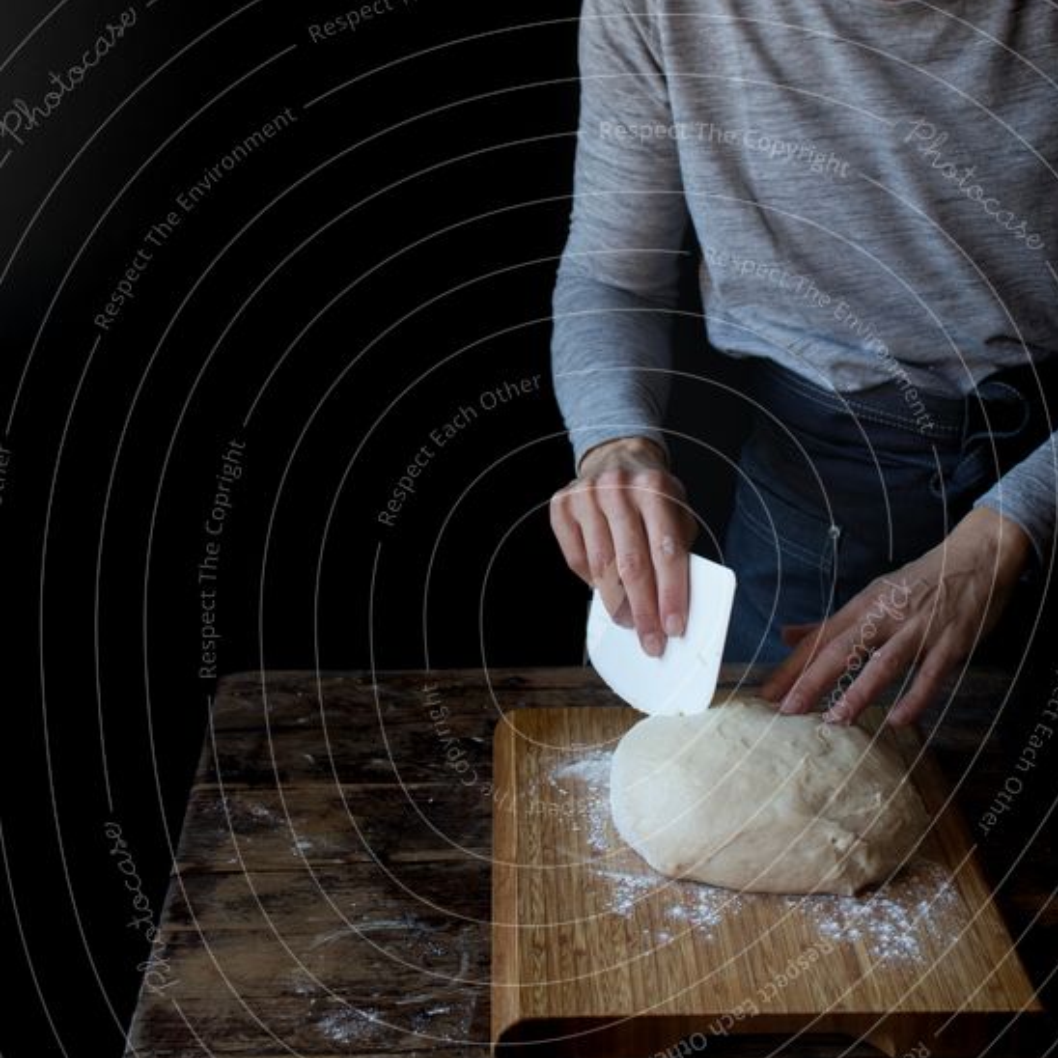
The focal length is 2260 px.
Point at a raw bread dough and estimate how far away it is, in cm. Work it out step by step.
Pixel: (763, 800)
Edge pixels: (612, 780), (925, 819)
Span in pixels = sqrt((925 - 612)^2 + (819 - 780)^2) = 315 px
Actual span ≈ 23.4 cm
Depth = focal length * actual span / span in pixels = 2260 * 23.4 / 315 = 167.9 cm
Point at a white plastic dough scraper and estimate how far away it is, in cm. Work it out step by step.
Pixel: (678, 651)
Edge pixels: (614, 692), (736, 587)
Span in pixels = sqrt((736 - 614)^2 + (692 - 587)^2) = 161 px
Actual span ≈ 12.6 cm
Depth = focal length * actual span / span in pixels = 2260 * 12.6 / 161 = 176.9 cm
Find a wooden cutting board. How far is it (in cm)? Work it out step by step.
Pixel: (715, 941)
Edge pixels: (495, 883), (1031, 991)
Span in pixels = sqrt((1031 - 495)^2 + (991 - 883)^2) = 547 px
Actual span ≈ 39.0 cm
Depth = focal length * actual span / span in pixels = 2260 * 39.0 / 547 = 161.1 cm
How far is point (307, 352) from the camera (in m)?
2.135
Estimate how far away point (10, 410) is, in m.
2.023
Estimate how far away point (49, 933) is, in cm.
220.4
